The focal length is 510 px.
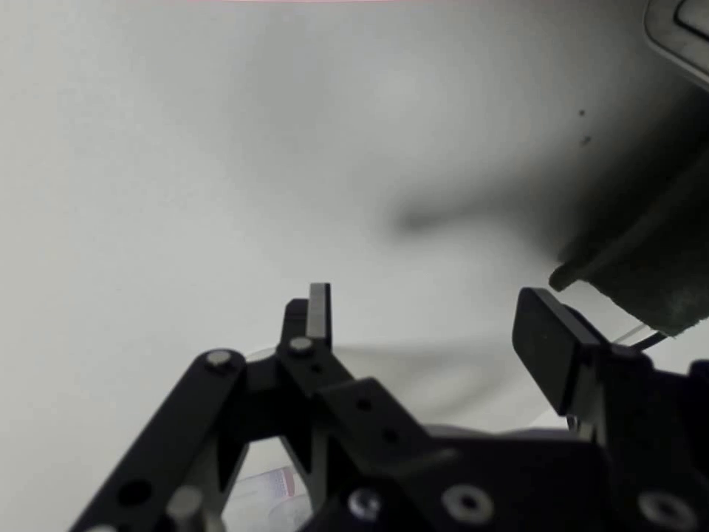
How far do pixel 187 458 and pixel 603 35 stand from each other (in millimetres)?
200

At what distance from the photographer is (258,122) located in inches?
6.62

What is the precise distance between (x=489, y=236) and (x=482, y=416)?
0.253 metres

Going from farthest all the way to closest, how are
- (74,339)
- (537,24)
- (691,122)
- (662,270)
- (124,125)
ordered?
(662,270), (691,122), (74,339), (537,24), (124,125)

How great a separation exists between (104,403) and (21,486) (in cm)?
9.7

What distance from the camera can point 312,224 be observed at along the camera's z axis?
21.2 cm

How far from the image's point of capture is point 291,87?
0.164 metres

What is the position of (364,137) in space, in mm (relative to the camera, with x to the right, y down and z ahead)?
(3, -48, 189)

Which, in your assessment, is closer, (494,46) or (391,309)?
(494,46)

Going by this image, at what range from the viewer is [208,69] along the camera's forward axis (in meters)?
0.149

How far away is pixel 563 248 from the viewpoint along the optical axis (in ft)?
0.977

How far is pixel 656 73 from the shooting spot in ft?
0.721

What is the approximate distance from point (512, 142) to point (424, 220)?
4.9 centimetres

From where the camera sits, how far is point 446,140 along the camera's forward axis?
0.670 ft

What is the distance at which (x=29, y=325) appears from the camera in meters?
0.197

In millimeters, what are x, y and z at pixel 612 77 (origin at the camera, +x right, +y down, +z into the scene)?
(102, -76, 212)

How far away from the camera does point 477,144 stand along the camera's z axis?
213mm

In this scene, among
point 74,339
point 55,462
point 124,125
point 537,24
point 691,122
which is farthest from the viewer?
point 55,462

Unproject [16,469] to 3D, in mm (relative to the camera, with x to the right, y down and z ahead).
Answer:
(-191, 116, 271)

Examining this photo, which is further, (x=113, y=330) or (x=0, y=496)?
(x=0, y=496)

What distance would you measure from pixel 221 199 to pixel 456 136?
9.6 cm

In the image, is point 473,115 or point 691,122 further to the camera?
point 691,122

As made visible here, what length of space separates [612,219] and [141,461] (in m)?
0.279
